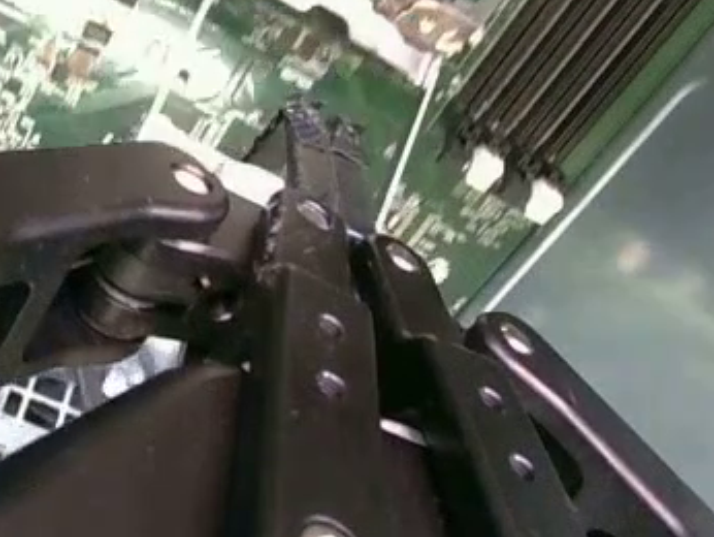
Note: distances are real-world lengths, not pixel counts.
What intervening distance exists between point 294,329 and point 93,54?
150mm

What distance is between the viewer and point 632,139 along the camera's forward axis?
0.23 meters

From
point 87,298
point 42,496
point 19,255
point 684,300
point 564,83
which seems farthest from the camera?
point 564,83

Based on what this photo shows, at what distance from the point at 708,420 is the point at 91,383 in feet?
0.45

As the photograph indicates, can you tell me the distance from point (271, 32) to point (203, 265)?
0.12m

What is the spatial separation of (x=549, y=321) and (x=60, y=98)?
14.8 centimetres

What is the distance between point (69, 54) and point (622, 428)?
0.17 meters

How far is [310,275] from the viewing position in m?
0.10

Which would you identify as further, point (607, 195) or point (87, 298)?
point (607, 195)

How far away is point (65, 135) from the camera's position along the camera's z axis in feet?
0.73

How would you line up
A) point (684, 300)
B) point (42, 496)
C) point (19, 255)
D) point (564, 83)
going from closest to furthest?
point (42, 496) → point (19, 255) → point (684, 300) → point (564, 83)

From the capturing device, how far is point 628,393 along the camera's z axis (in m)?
0.20

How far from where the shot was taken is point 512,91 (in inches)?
8.81

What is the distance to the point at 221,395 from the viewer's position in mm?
83

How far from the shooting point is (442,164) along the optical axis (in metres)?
0.24

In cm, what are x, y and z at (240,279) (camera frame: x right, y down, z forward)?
(-1.6, 0.2, 11.2)

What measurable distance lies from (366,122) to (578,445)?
0.14m

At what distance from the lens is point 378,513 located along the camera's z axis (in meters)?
0.07

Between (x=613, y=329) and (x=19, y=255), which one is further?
(x=613, y=329)

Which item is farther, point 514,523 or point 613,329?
point 613,329

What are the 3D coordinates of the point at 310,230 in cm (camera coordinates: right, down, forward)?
(-0.7, -0.6, 12.4)

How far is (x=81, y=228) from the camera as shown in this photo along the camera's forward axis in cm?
9.2

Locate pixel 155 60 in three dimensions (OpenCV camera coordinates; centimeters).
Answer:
(-5.4, -5.6, 21.2)
